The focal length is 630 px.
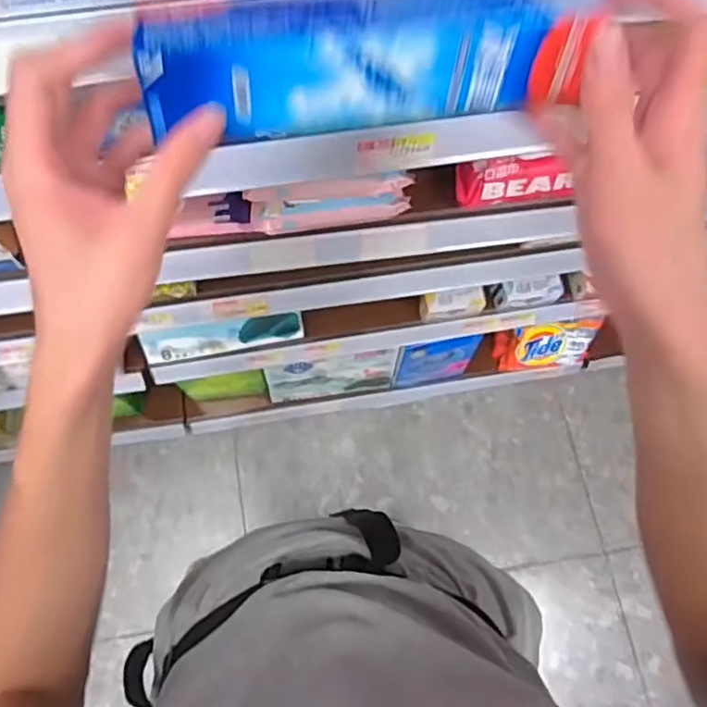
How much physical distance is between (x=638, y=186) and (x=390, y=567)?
372 mm

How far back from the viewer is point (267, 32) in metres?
0.244

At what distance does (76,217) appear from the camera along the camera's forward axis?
0.839ft

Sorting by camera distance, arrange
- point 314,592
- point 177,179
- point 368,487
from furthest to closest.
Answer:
point 368,487, point 314,592, point 177,179

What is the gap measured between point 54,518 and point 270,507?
1174 millimetres

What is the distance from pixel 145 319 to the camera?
78.6 centimetres

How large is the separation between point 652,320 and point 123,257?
240 millimetres

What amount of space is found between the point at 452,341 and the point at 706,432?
853 mm

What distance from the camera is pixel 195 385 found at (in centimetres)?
126.0

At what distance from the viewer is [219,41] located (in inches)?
9.42

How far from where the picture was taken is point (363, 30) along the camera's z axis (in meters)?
0.248

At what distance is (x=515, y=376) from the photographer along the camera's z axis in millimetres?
1399

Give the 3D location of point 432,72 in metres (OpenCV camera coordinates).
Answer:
(0.035, -0.127, 0.270)

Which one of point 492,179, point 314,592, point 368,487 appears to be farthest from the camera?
point 368,487

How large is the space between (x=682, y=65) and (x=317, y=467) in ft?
4.179

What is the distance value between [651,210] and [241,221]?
430mm

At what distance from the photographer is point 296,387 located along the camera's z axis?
4.183ft

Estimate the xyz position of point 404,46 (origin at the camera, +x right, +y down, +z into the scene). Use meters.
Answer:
(0.022, -0.133, 0.257)

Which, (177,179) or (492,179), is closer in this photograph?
(177,179)

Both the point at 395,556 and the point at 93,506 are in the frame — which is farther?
the point at 395,556

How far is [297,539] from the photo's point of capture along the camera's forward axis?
586 millimetres

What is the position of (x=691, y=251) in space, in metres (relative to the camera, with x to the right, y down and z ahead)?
(0.149, -0.047, 0.286)
